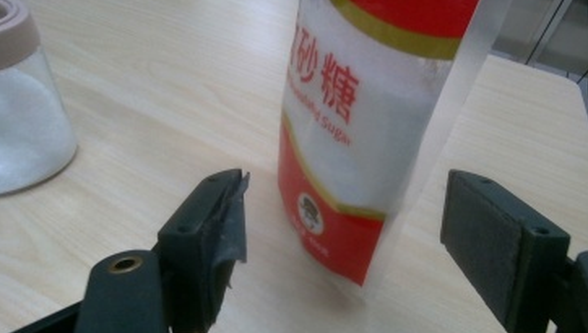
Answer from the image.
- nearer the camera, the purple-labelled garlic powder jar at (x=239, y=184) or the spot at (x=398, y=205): Not in the image
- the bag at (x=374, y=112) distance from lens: 12.6 centimetres
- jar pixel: (x=8, y=103)
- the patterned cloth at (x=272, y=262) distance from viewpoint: Can't see any patterned cloth
